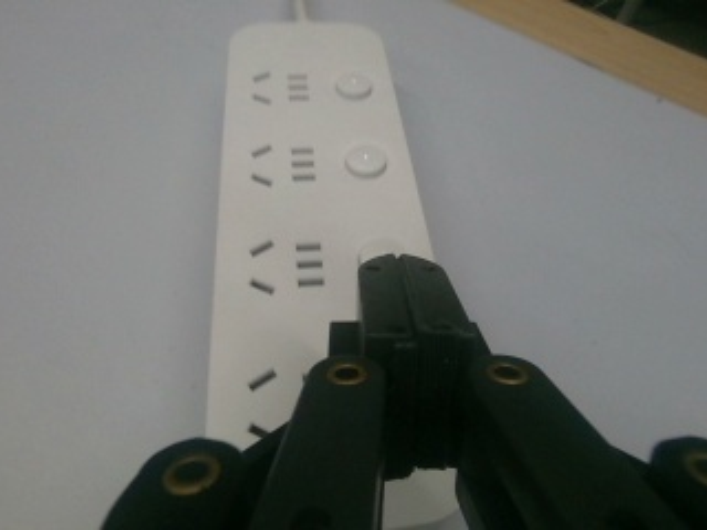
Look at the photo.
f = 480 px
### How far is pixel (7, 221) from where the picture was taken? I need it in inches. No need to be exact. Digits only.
7

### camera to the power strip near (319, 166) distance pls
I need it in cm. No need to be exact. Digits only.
17

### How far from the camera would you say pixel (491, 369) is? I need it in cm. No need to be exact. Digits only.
7

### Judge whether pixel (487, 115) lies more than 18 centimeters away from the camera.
yep

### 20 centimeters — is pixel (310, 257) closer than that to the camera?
yep

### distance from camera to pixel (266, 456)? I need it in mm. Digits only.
64

